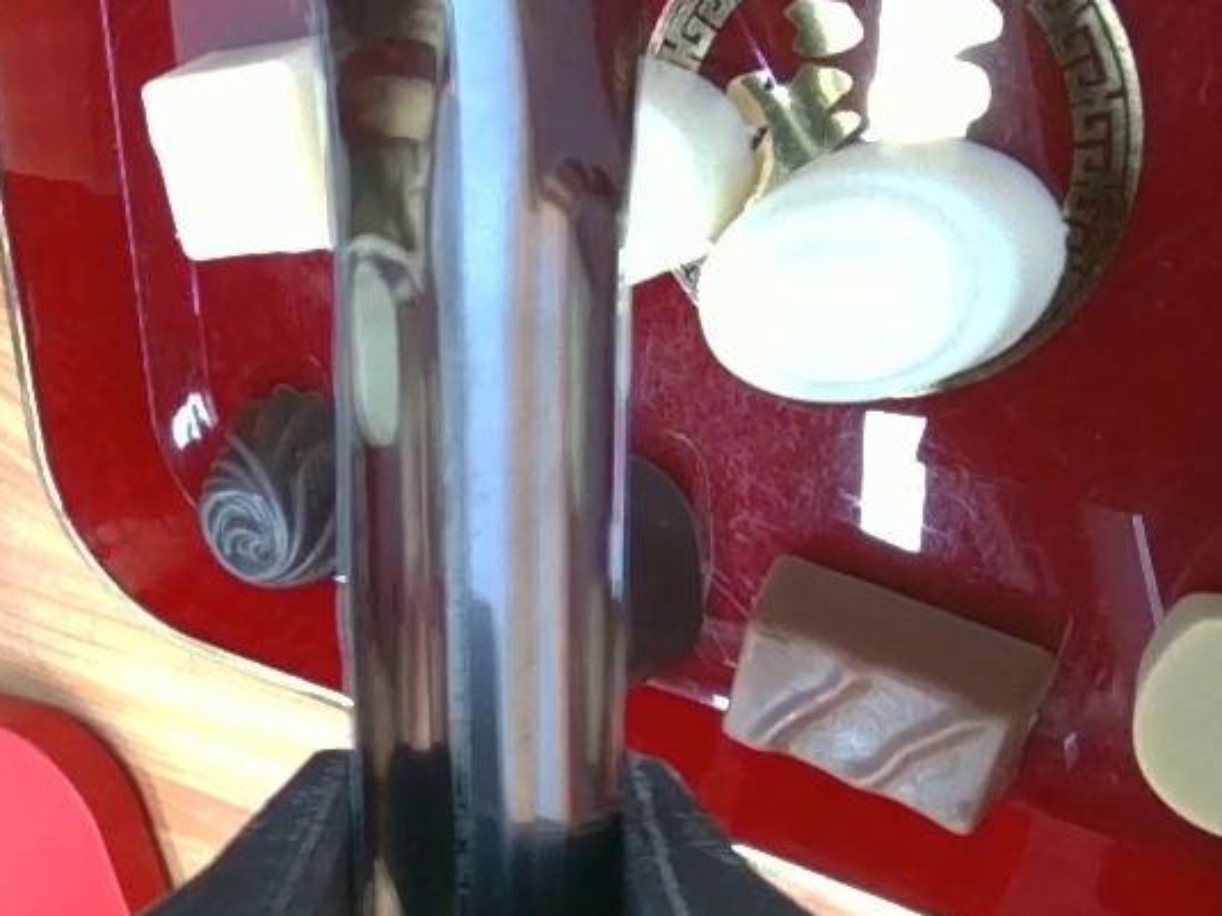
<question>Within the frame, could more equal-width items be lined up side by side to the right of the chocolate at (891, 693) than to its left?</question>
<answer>No.</answer>
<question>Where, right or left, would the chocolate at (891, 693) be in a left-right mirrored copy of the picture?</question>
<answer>Left.</answer>
